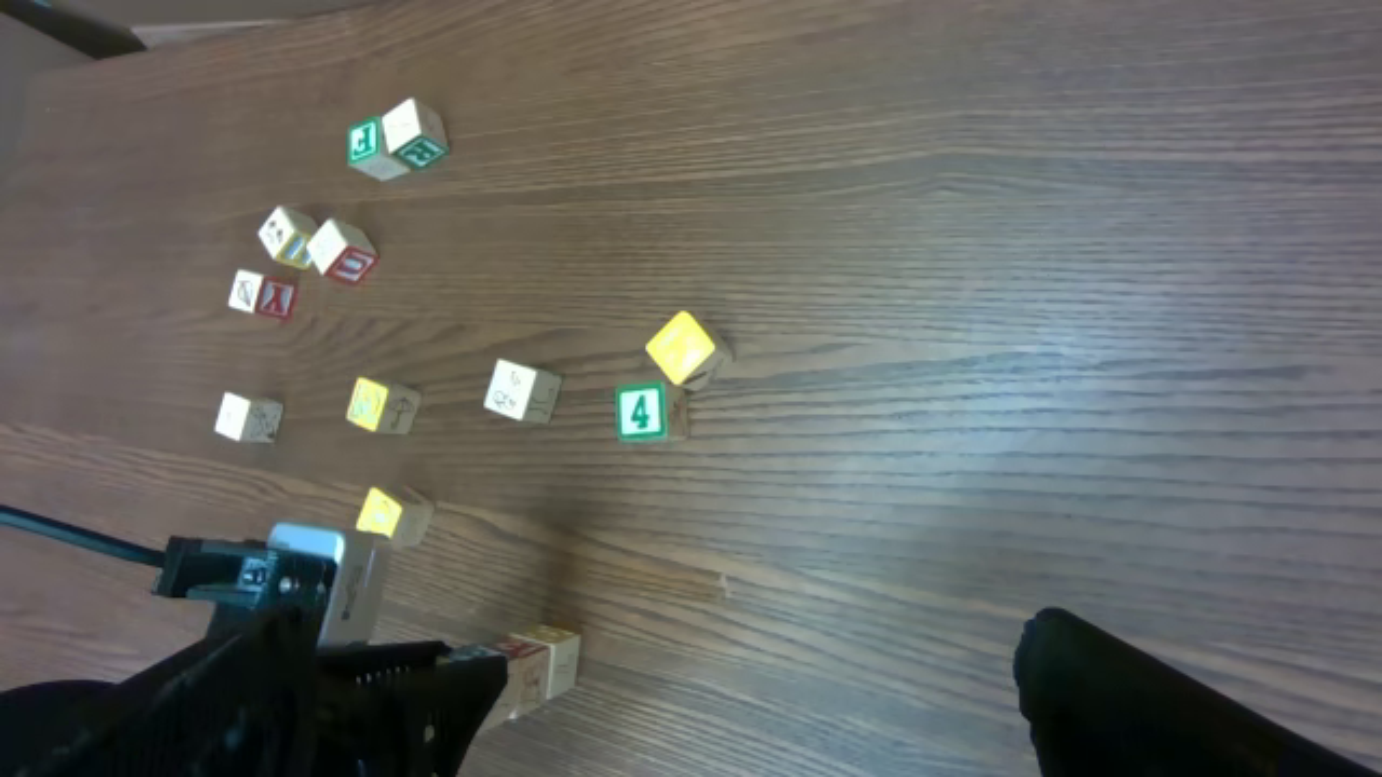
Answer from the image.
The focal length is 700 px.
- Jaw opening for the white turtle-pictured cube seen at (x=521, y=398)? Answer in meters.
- ~0.038 meters
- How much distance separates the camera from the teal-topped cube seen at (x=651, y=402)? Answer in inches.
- ~14.7 inches
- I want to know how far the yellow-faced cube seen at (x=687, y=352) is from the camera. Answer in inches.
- ~14.5 inches
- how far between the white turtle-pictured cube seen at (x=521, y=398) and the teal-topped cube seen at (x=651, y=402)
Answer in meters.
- ~0.085 meters
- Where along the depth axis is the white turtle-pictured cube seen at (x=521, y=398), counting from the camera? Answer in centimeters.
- ~41.0 centimeters
